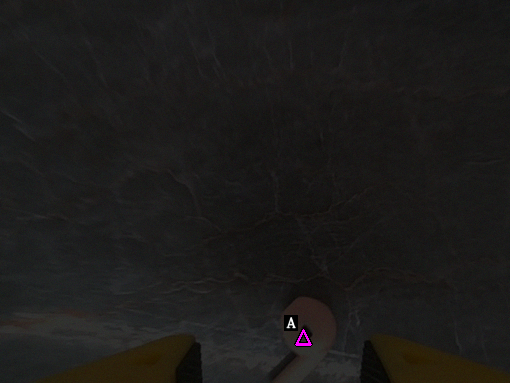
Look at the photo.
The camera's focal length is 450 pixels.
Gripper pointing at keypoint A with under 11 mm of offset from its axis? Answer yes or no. No
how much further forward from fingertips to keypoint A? 27 mm
